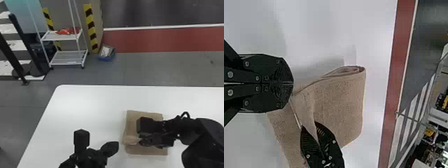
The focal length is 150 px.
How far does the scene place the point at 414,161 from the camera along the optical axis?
7600 mm

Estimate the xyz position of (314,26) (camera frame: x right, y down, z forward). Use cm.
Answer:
(-3.7, -10.1, 26.6)

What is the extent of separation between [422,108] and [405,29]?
4.593 meters

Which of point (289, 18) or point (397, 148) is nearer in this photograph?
point (289, 18)

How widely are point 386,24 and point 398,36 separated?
2.236m

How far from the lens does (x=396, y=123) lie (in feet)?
12.728

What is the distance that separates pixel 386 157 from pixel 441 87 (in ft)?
18.533

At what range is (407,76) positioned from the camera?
336.5 cm

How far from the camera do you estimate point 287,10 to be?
0.225 metres

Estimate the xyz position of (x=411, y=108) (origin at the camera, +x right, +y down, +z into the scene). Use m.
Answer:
(2.311, 0.762, 4.517)

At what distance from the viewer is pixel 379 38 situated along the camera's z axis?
424mm

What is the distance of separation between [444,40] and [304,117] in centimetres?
633.6

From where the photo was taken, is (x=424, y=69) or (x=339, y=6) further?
(x=424, y=69)

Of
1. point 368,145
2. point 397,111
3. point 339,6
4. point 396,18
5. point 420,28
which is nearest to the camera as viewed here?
point 339,6

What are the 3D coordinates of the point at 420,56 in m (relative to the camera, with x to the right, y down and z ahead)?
(2.114, -0.687, 3.635)

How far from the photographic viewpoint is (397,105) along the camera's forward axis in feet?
11.470

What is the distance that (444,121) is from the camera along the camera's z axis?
20.990 ft

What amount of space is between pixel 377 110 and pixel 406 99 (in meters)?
3.708

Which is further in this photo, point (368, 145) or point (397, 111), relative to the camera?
point (397, 111)

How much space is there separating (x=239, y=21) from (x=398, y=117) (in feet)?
13.792

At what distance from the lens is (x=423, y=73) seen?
14.347 feet

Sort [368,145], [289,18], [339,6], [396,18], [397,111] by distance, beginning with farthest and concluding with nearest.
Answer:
[397,111] → [396,18] → [368,145] → [339,6] → [289,18]

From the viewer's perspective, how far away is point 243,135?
26.2 centimetres
